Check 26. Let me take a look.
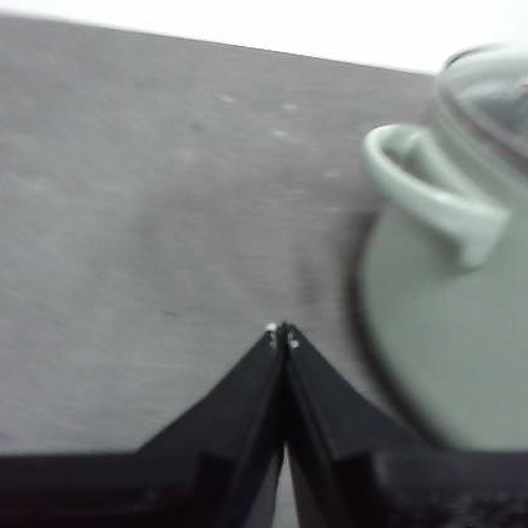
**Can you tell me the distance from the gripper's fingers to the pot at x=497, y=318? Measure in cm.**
11.4 centimetres from the fingertips.

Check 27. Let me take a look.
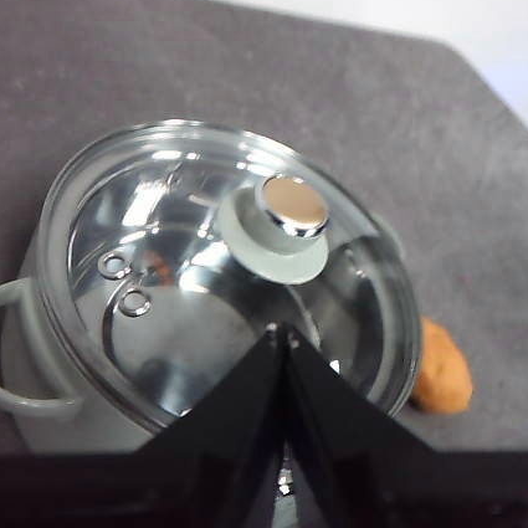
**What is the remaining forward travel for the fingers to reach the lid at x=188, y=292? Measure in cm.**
29.3 centimetres forward.

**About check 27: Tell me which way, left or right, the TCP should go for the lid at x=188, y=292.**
Pretty sure it's left.

